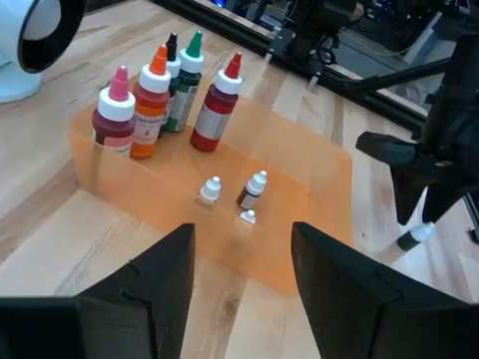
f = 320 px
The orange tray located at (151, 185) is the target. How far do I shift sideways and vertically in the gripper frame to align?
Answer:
left 6.3 centimetres, down 3.6 centimetres
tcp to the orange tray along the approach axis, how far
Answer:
14.8 centimetres
